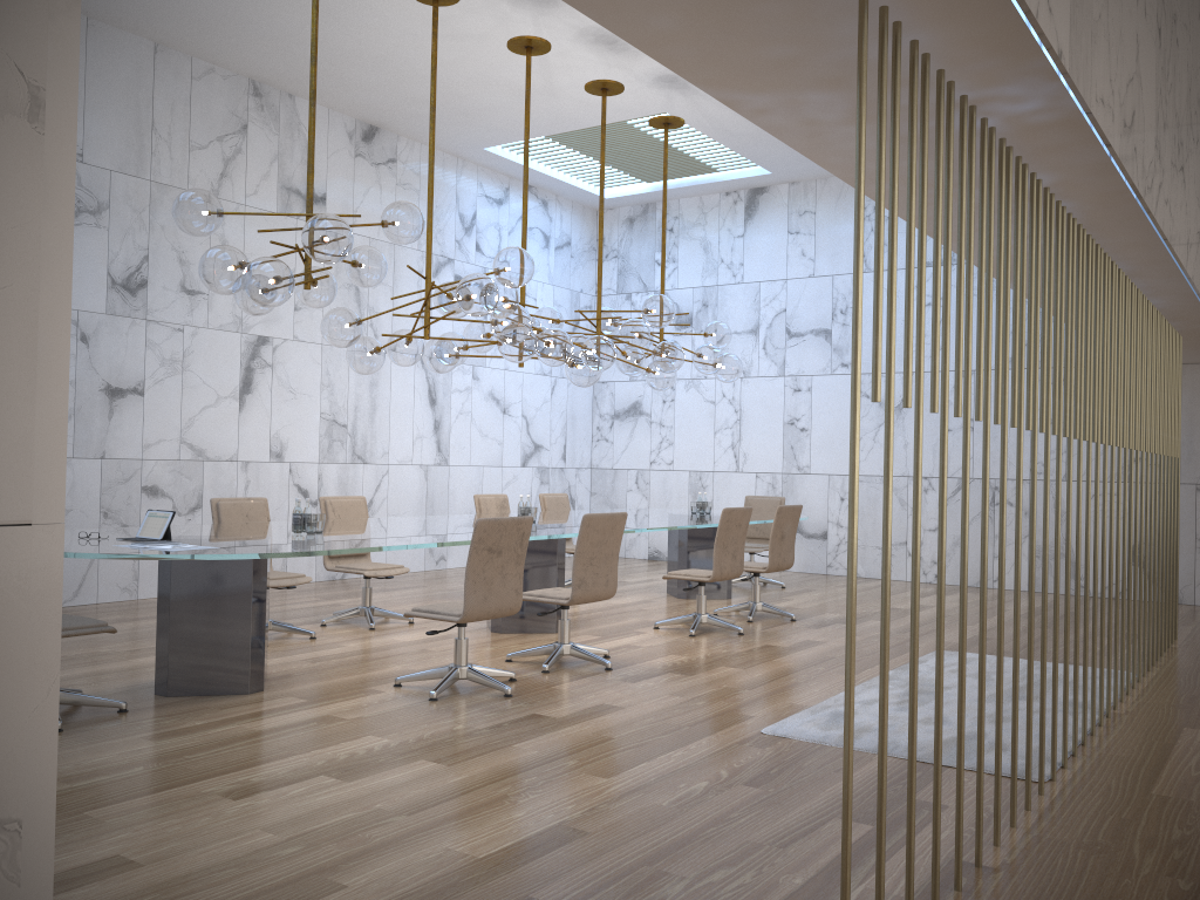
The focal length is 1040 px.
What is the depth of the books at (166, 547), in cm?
518.7
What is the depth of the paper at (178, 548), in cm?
513.4
